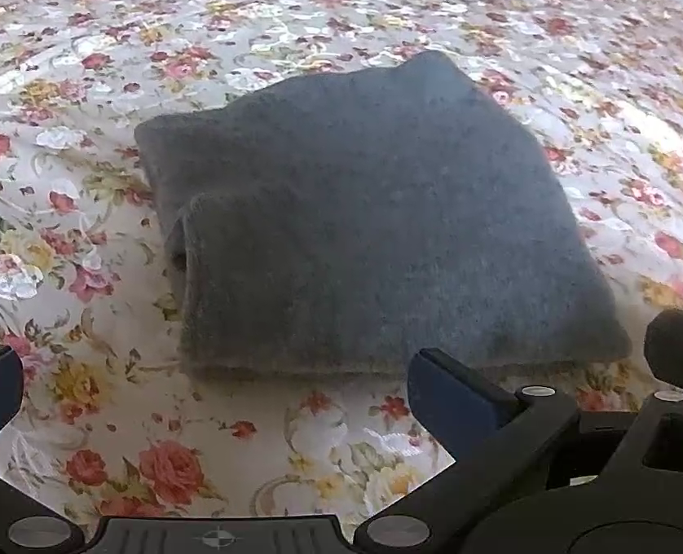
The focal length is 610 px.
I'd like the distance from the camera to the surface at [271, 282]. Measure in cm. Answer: 20.3 cm.
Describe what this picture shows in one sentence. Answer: A folded grey piece of fabric lies on a white cloth with a floral print, with parts of a dark gripper visible along the bottom edge.
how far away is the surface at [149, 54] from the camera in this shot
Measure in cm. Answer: 42.8 cm.
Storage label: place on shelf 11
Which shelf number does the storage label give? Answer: Shelf 11
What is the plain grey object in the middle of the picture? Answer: It is a folded piece of soft fabric.
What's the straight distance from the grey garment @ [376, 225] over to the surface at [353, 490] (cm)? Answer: 10.2 cm.
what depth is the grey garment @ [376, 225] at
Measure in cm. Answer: 24.1 cm.
